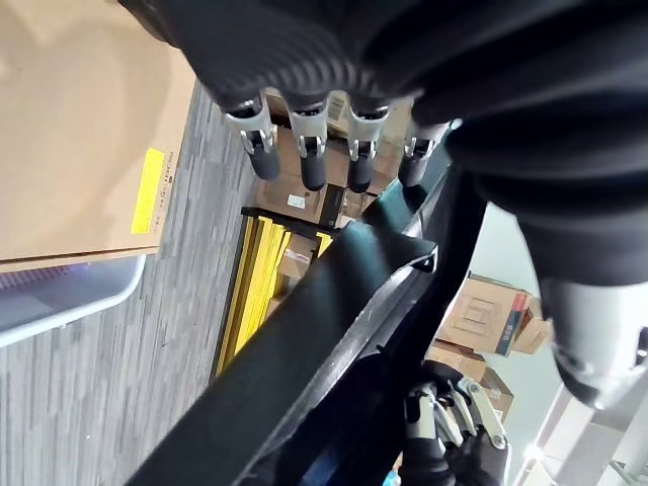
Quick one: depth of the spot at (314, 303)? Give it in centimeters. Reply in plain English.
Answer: I'd say 11.6 centimetres.
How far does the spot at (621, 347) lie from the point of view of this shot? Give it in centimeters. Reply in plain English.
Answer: It's roughly 9.5 centimetres from the lens.
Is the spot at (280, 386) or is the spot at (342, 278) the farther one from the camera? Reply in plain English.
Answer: The spot at (342, 278), I'd say.
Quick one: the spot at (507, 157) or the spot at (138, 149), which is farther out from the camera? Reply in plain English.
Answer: The spot at (138, 149) is the farther one.
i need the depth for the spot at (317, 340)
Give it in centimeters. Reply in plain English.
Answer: The spot at (317, 340) sits about 10.6 centimetres away.
